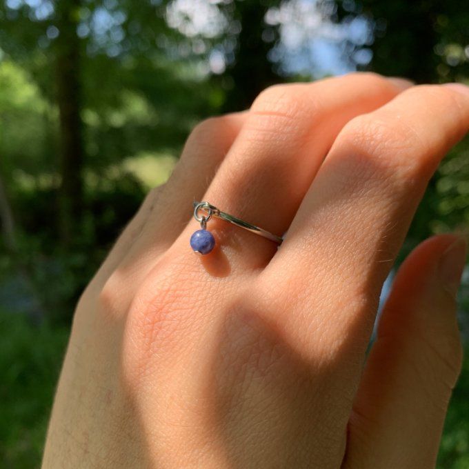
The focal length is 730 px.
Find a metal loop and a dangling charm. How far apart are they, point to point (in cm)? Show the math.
Metal loop: at (230, 220), depth: about 14.1 cm
Dangling charm: at (203, 234), depth: about 13.8 cm
Offset across the image: about 0.6 cm
Depth offset = 14.1 - 13.8 = 0.3 cm
Straight-line distance = sqrt(offset across the image^2 + depth offset^2) = sqrt(0.6^2 + 0.3^2) = 0.7 cm
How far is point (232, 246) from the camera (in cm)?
14.0
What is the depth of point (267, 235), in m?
0.142
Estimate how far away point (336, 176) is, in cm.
13.8
